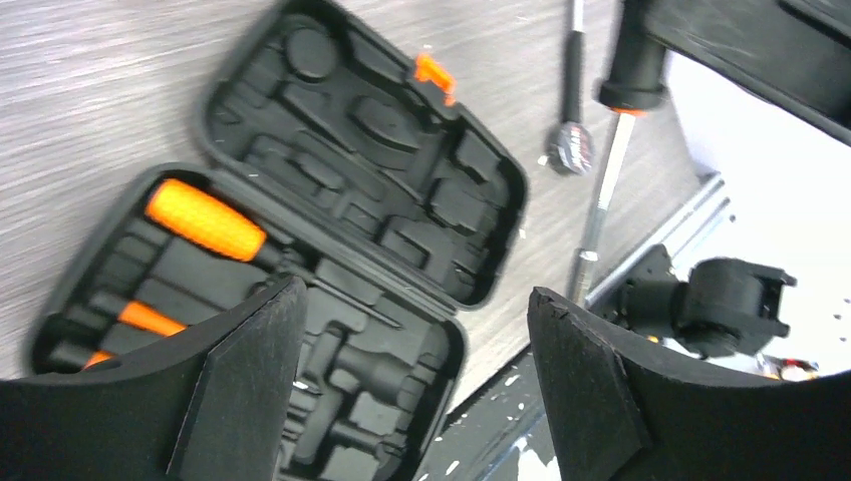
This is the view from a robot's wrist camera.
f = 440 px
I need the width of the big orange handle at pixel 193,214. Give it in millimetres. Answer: 28 millimetres
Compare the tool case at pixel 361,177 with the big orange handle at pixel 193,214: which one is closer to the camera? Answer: The big orange handle.
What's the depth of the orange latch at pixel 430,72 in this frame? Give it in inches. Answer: That's 14.7 inches.
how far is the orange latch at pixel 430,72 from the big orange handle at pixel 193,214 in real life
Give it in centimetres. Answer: Around 22.7 centimetres, point to point.
